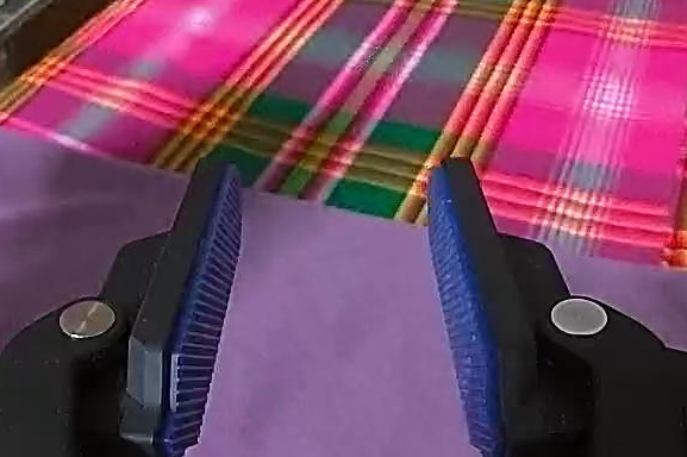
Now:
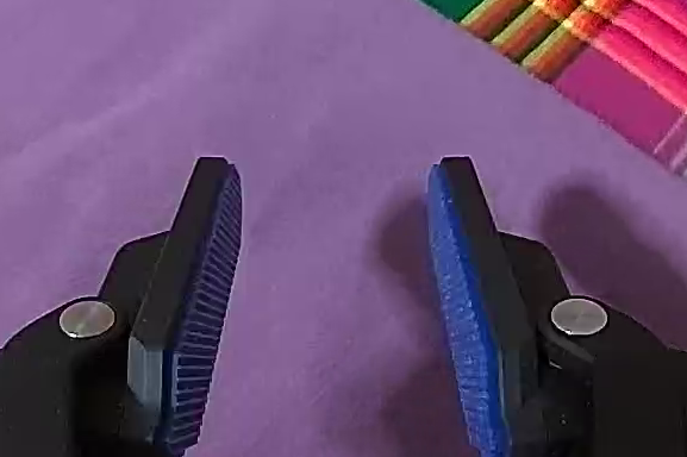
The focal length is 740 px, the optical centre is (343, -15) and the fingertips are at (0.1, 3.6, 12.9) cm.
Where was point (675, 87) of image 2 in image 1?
[522, 213]
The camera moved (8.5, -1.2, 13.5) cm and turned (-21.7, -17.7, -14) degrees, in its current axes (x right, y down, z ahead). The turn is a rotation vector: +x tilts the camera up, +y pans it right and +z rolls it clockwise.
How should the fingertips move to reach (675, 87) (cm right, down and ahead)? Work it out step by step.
Same point in image 1: (522, 213)
Lens distortion: too large to triangulate
Depth by eye ≈ 17.7 cm
Right of the camera ≈ 8.6 cm
Down from the camera ≈ 2.6 cm
Offset = (right, down, depth) − fingertips = (8.6, 2.6, 17.7) − (0.1, 3.6, 12.9) = (8.5, -1.0, 4.8) cm
Would the fingertips close on that exact spot? no
